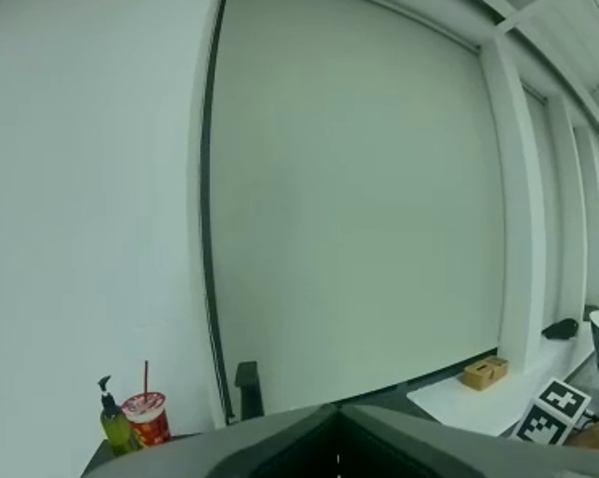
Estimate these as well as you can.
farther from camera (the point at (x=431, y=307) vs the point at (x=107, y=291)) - The point at (x=431, y=307).
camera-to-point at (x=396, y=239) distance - 37 in.
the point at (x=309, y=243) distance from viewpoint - 34 in.
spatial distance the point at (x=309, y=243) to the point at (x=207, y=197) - 15 in.
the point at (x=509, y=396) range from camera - 29 in.
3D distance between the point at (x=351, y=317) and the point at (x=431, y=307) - 16 in.
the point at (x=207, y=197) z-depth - 32 in.
